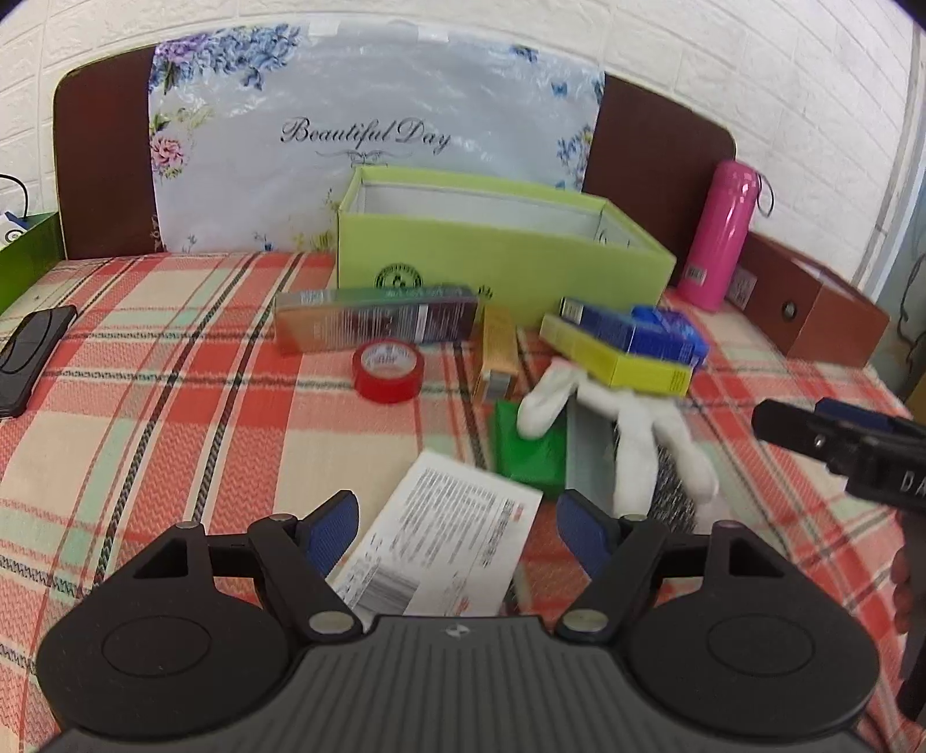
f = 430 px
**Camera directions only: what left/right, up/down and forward/back move takes the red tape roll at pixel (x=387, y=367) to the green box at pixel (x=525, y=244)? In centimetres, please.**
right 9.5, then up 9.5, then forward 3.7

**Given a maximum jaw aperture of 3cm, is the red tape roll narrow enough to be grasped between the jaws? (Y/N)**
N

**Tell me which way the blue box at pixel (x=654, y=333) should move sideways to be centred in the frame.**
left

